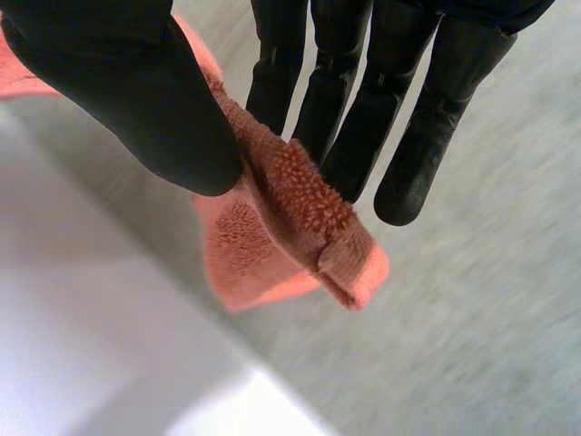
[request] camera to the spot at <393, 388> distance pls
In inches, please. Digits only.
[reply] 22.4
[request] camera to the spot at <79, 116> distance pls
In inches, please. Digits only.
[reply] 25.5
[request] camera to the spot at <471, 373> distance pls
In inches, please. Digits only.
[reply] 21.6
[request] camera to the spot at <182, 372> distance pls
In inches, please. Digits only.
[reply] 18.7
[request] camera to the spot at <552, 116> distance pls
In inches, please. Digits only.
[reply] 20.5
